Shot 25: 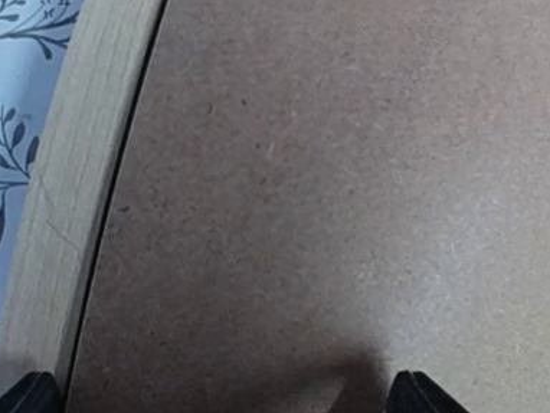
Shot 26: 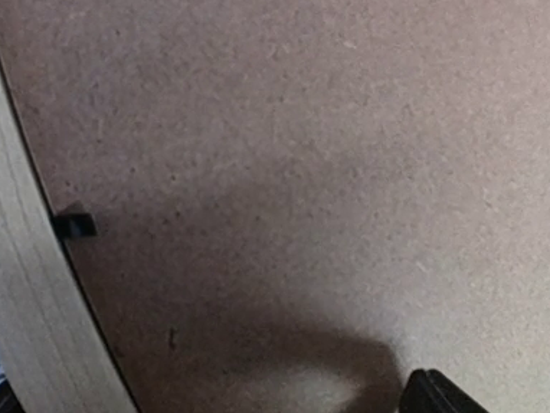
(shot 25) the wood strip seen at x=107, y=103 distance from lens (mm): 105
